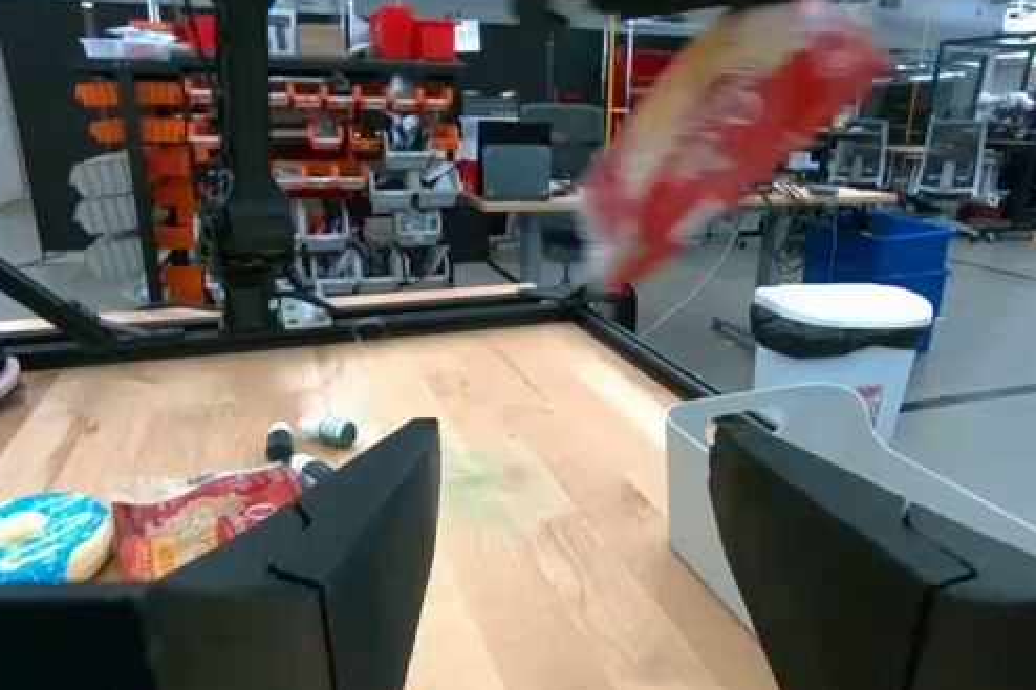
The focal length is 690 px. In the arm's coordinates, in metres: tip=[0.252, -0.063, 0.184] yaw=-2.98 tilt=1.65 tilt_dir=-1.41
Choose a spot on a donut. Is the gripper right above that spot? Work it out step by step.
Donut: pixel (34, 542)
Where the gripper would land: below the image
Gap right in the image ≈ -0.252 m
Gap up in the image ≈ 0.204 m
Image right, in the arm's axes = (cos(yaw), sin(yaw)) = (cos(-2.98), sin(-2.98)) = (-0.987, -0.161)
Image up, in the arm's axes = (-sin(yaw), cos(yaw)) = (0.161, -0.987)
Move = gap right × image right + gap up × image up = -0.252 × (-0.987, -0.161) + 0.204 × (0.161, -0.987) = (0.282, -0.161) m
New position = tip + move = (0.252, -0.063) + (0.282, -0.161) = (0.534, -0.224) m
Length of the move = √(0.282² + (-0.161)²) = 0.325 m
Lined up (within 0.02 m)? 0.325 ≥ 0.02, so no
